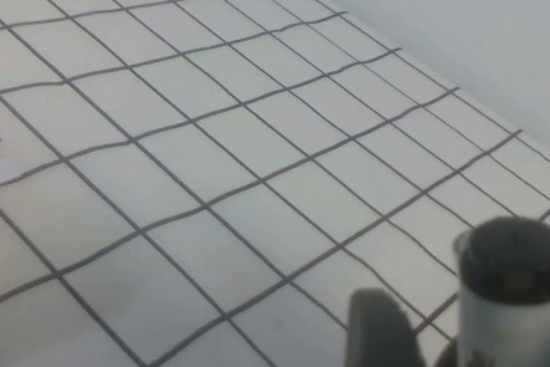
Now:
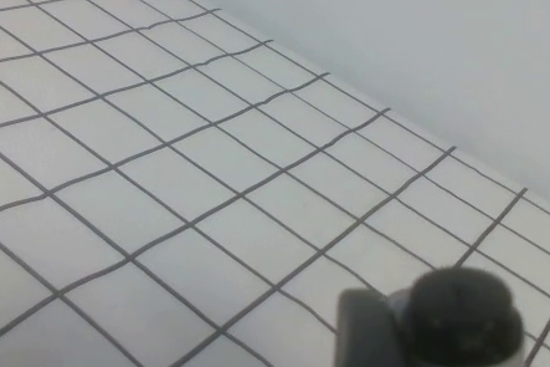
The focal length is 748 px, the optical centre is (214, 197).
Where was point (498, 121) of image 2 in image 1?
out of view
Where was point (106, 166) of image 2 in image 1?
[185, 119]
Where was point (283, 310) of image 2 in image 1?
[346, 267]
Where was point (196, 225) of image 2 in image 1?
[267, 182]
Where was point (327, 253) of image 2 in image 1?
[390, 219]
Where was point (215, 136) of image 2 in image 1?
[288, 100]
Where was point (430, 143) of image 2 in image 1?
[497, 124]
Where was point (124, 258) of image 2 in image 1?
[200, 205]
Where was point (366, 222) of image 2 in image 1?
[430, 193]
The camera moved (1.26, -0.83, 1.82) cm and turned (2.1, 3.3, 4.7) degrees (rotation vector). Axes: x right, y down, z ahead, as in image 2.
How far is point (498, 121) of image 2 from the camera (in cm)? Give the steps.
Same point in image 1: out of view, so can't triangulate
Depth ≈ 45.5 cm
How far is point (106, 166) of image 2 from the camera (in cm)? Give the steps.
Same point in image 1: (185, 119)
Lens distortion: small
With the camera's turn undone = (185, 119) rotated by (-2.1, -3.3, -4.7) degrees = (137, 151)
Disparity in x = 137 - 106 = 31 px
Pixels from centre = 137 - 214 = -77 px
Depth = (focal length · move right - pixels from centre · move ahead) / disparity = (748 · 1.26 - (-77) · 1.82) / 31 = (942.48 - (-140.14)) / 31 = 1082.62 / 31 = 34.9 cm
